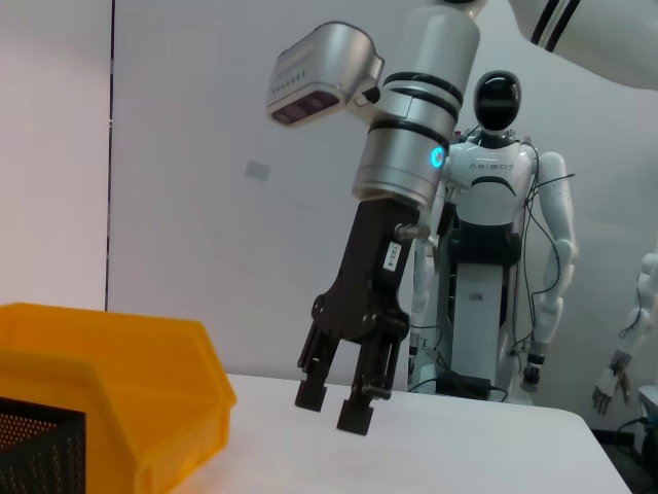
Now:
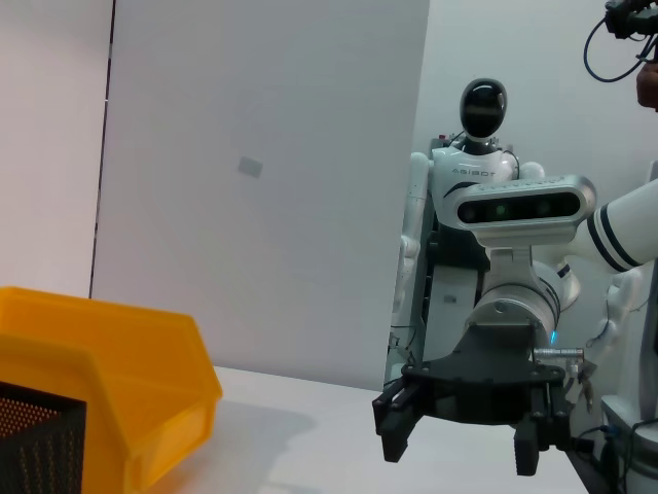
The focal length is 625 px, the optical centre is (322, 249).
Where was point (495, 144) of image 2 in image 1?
[511, 137]
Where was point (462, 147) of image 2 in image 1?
[478, 142]
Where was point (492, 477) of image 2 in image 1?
[523, 473]
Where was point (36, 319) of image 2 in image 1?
[45, 334]
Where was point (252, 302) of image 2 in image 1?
[267, 307]
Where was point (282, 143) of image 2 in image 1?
[288, 144]
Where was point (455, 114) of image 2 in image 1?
[470, 109]
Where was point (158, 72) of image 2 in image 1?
[161, 81]
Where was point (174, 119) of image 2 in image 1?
[179, 128]
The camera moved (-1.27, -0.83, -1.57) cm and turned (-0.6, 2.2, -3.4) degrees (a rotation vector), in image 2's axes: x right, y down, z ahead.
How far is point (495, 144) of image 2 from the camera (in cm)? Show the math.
In image 1: (511, 137)
Lens distortion: small
Without the rotation = (511, 137) rotated by (0.6, -2.2, 3.4) degrees = (492, 142)
Parallax in x = 492 − 495 = -3 px, too small to triangulate
Estimated depth ≈ 226.8 cm
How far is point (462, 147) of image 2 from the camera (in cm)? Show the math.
In image 1: (478, 142)
Lens distortion: small
Without the rotation = (478, 142) rotated by (0.6, -2.2, 3.4) degrees = (459, 145)
Parallax in x = 459 − 462 = -3 px, too small to triangulate
Estimated depth ≈ 226.4 cm
